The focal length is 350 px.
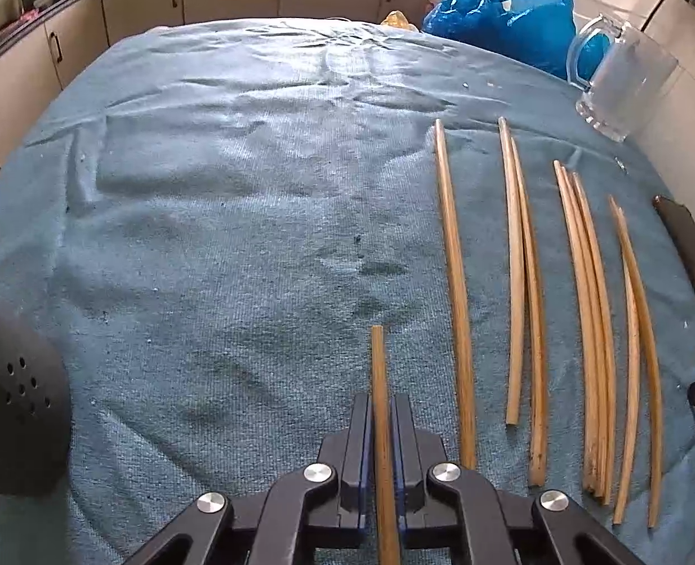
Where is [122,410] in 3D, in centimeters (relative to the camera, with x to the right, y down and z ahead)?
(-9.2, 4.8, 11.1)

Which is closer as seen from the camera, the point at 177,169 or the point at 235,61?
the point at 177,169

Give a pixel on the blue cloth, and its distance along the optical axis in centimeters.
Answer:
[228,231], 16.0 centimeters

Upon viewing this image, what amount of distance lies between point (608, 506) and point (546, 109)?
37.0cm

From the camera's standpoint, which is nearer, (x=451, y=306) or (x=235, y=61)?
(x=451, y=306)

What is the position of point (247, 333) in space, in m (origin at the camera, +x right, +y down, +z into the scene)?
(-0.041, 0.020, 0.136)

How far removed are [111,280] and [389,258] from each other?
0.136 metres

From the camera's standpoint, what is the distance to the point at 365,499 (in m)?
0.068

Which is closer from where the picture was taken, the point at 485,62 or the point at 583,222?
the point at 583,222

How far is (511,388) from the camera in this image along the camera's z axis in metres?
0.134

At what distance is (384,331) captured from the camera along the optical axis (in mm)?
144

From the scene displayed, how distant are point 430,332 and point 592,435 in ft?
0.320

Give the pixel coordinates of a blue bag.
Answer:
(498, 17)

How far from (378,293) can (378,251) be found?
2.3 cm

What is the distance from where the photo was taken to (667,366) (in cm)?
15.4

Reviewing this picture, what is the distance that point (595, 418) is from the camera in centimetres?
12.7

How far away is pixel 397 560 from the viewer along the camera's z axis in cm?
9.3

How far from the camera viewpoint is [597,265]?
0.587ft

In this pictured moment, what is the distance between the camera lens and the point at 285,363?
13.2 centimetres
